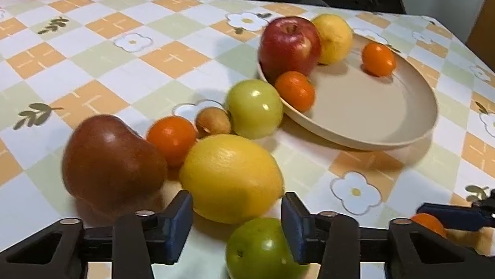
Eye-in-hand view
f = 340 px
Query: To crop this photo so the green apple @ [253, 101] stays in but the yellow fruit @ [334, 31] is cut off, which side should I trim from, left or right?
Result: right
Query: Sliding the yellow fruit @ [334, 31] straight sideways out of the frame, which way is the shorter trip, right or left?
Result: right
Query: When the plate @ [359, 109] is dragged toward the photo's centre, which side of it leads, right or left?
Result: left
